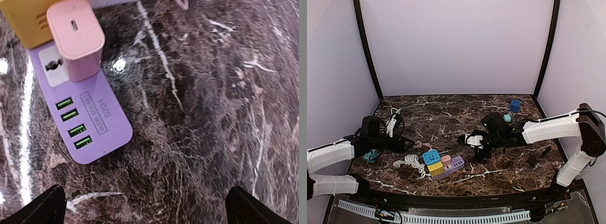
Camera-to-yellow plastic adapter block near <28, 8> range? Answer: The scene depth at the yellow plastic adapter block near <28, 8> is 3.7 inches.
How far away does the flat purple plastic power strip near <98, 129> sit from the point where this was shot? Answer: In this image, the depth of the flat purple plastic power strip near <98, 129> is roughly 5.3 inches.
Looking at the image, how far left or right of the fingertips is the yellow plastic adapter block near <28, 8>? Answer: Centering the tool tip on the yellow plastic adapter block near <28, 8> calls for a sideways translation of 2.9 inches to the left.
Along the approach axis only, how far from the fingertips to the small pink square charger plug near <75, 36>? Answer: The along-axis distance from the fingertips to the small pink square charger plug near <75, 36> works out to 1.8 inches.
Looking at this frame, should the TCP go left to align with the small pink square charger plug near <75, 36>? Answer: Yes.
